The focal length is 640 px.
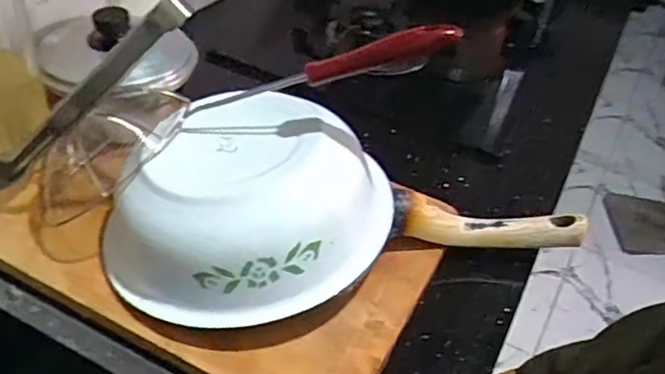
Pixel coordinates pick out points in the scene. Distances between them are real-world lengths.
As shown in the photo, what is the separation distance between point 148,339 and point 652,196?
6.484 feet

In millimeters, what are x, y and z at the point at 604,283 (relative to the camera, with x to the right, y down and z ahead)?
(762, 270, 1783)

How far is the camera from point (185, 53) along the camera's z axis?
700mm

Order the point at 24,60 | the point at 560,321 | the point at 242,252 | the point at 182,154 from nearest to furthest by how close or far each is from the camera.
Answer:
1. the point at 242,252
2. the point at 182,154
3. the point at 24,60
4. the point at 560,321

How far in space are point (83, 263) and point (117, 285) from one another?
4.9 centimetres

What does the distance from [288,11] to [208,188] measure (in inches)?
22.37

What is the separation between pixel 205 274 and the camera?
495mm

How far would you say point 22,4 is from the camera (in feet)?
1.912

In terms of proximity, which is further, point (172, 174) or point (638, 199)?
point (638, 199)

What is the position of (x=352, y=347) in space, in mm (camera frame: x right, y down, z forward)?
(16, 133, 526)

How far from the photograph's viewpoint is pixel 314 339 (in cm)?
53.2

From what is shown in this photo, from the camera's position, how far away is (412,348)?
1.840ft

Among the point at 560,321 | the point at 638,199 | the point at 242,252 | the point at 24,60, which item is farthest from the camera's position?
the point at 638,199

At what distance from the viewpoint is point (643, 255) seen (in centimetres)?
183.2

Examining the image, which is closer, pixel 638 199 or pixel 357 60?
pixel 357 60

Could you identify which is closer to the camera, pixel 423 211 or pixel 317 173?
pixel 317 173

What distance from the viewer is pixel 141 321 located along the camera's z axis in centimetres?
52.4

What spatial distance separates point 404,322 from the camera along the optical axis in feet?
1.831

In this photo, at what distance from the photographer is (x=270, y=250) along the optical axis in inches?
19.34

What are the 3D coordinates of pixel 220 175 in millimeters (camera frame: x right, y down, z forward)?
(-91, -9, 518)

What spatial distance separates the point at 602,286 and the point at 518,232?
1.300 meters

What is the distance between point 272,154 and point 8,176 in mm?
267

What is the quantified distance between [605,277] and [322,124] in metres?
1.488
